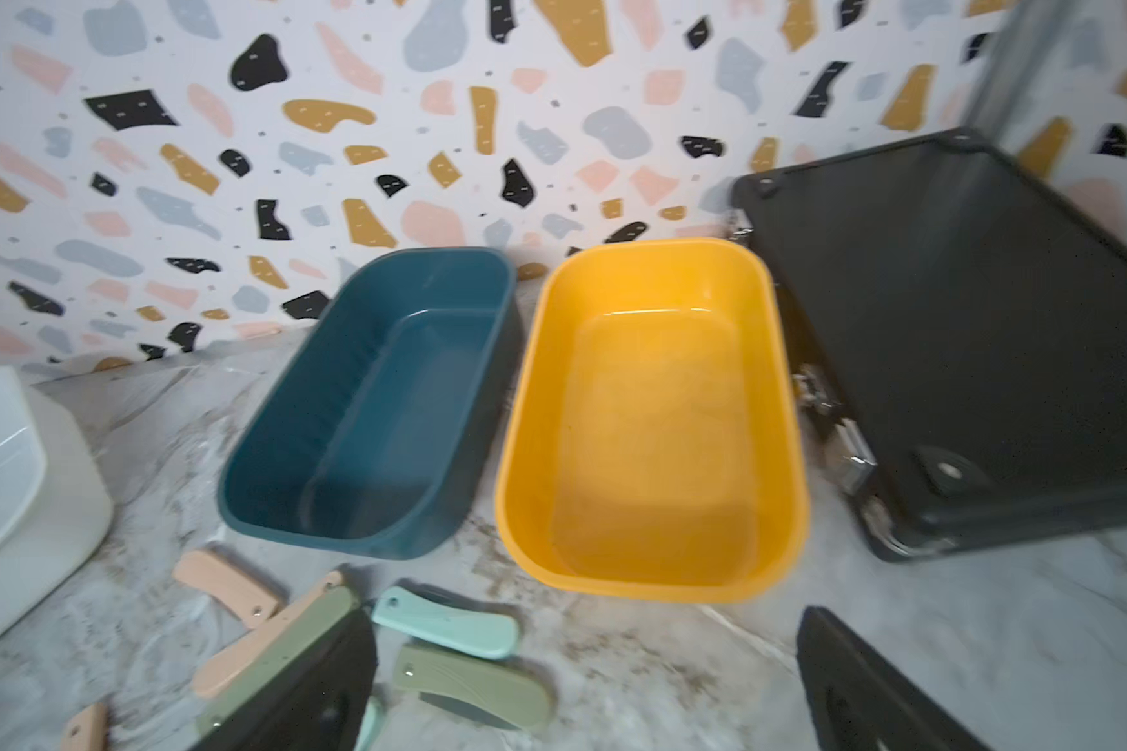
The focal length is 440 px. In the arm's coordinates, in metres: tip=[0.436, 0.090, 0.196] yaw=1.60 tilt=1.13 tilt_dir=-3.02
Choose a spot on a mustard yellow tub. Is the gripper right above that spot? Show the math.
Mustard yellow tub: at (649, 430)
Where the gripper would land: (654, 700)
Offset right in the image ≈ 0.009 m
Offset up in the image ≈ 0.153 m
Image right, in the arm's axes = (cos(yaw), sin(yaw)) = (cos(1.60), sin(1.60)) = (-0.029, 1.000)
Image up, in the arm's axes = (-sin(yaw), cos(yaw)) = (-1.000, -0.029)
Move = offset right × image right + offset up × image up = 0.009 × (-0.029, 1.000) + 0.153 × (-1.000, -0.029) = (-0.153, 0.005) m
Goal = tip + move = (0.436, 0.090) + (-0.153, 0.005) = (0.283, 0.095) m
Length of the move = √((-0.153)² + 0.005²) = 0.153 m
Lined up (within 0.02 m)? 0.153 ≥ 0.02, so no
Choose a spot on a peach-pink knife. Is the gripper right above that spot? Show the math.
Peach-pink knife: at (226, 586)
Where the gripper would land: (654, 700)
Offset right in the image ≈ -0.287 m
Offset up in the image ≈ 0.060 m
Image right, in the arm's axes = (cos(yaw), sin(yaw)) = (cos(1.60), sin(1.60)) = (-0.029, 1.000)
Image up, in the arm's axes = (-sin(yaw), cos(yaw)) = (-1.000, -0.029)
Move = offset right × image right + offset up × image up = -0.287 × (-0.029, 1.000) + 0.060 × (-1.000, -0.029) = (-0.052, -0.289) m
Goal = tip + move = (0.436, 0.090) + (-0.052, -0.289) = (0.384, -0.199) m
Length of the move = √((-0.052)² + (-0.289)²) = 0.294 m
Lined up (within 0.02 m)? 0.294 ≥ 0.02, so no
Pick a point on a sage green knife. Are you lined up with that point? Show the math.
Sage green knife: at (471, 684)
Where the gripper would land: (654, 700)
Offset right in the image ≈ -0.100 m
Offset up in the image ≈ 0.007 m
Image right, in the arm's axes = (cos(yaw), sin(yaw)) = (cos(1.60), sin(1.60)) = (-0.029, 1.000)
Image up, in the arm's axes = (-sin(yaw), cos(yaw)) = (-1.000, -0.029)
Move = offset right × image right + offset up × image up = -0.100 × (-0.029, 1.000) + 0.007 × (-1.000, -0.029) = (-0.004, -0.100) m
Goal = tip + move = (0.436, 0.090) + (-0.004, -0.100) = (0.432, -0.010) m
Length of the move = √((-0.004)² + (-0.100)²) = 0.100 m
Lined up (within 0.02 m)? 0.100 ≥ 0.02, so no
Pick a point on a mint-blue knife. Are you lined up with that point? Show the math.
Mint-blue knife: at (445, 630)
Where the gripper would land: (654, 700)
Offset right in the image ≈ -0.120 m
Offset up in the image ≈ 0.033 m
Image right, in the arm's axes = (cos(yaw), sin(yaw)) = (cos(1.60), sin(1.60)) = (-0.029, 1.000)
Image up, in the arm's axes = (-sin(yaw), cos(yaw)) = (-1.000, -0.029)
Move = offset right × image right + offset up × image up = -0.120 × (-0.029, 1.000) + 0.033 × (-1.000, -0.029) = (-0.030, -0.121) m
Goal = tip + move = (0.436, 0.090) + (-0.030, -0.121) = (0.406, -0.031) m
Length of the move = √((-0.030)² + (-0.121)²) = 0.125 m
Lined up (within 0.02 m)? 0.125 ≥ 0.02, so no
